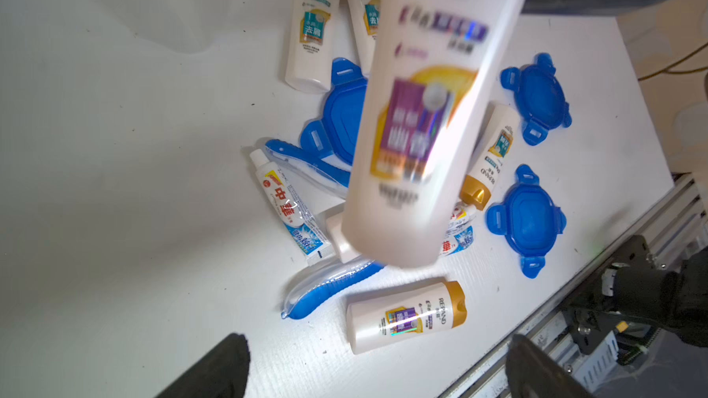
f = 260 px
the bottle located at x=313, y=45 from gripper fingertips = 233 millimeters
